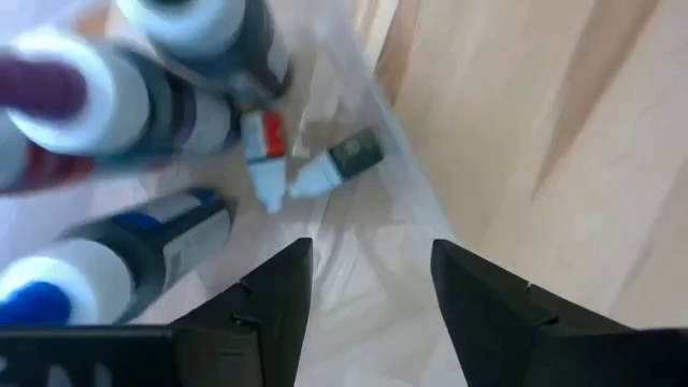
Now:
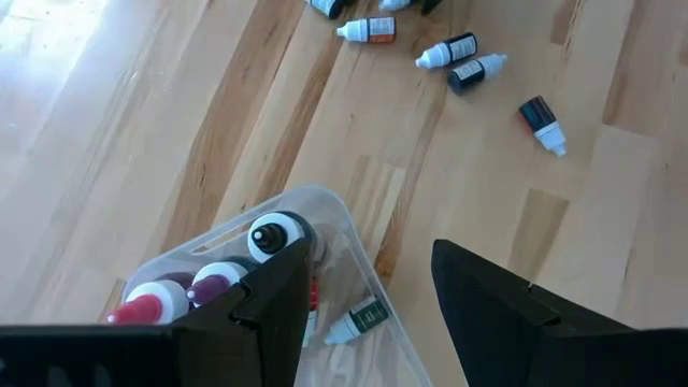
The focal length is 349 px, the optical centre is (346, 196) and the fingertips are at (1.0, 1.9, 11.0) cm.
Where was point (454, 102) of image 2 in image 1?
out of view
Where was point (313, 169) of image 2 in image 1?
out of view
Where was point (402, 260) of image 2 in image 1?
[409, 82]
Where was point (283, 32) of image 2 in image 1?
out of view
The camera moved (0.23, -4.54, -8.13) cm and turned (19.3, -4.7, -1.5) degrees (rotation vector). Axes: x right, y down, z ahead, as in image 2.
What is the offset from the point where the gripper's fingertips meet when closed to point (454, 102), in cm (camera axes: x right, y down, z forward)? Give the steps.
In image 1: out of view, so can't triangulate
Estimated depth ≈ 28.7 cm
Right of the camera = (x - centre x) × depth / focal length = (454 - 346) × 28.7 / 349 = 8.9 cm
Down from the camera = (y - centre y) × depth / focal length = (102 - 196) × 28.7 / 349 = -7.7 cm
From the fingertips = (right, down, depth) - fingertips = (8.9, -7.7, 28.7) - (1.0, 1.9, 11.0) = (7.9, -9.6, 17.7) cm
Between the fingers? no
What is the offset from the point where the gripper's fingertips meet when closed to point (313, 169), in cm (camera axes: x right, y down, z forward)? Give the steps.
In image 1: out of view, so can't triangulate
Estimated depth ≈ 28.2 cm
Right of the camera = (x - centre x) × depth / focal length = (313 - 346) × 28.2 / 349 = -2.7 cm
Down from the camera = (y - centre y) × depth / focal length = (169 - 196) × 28.2 / 349 = -2.2 cm
From the fingertips = (right, down, depth) - fingertips = (-2.7, -2.2, 28.2) - (1.0, 1.9, 11.0) = (-3.7, -4.1, 17.2) cm
Between the fingers? no
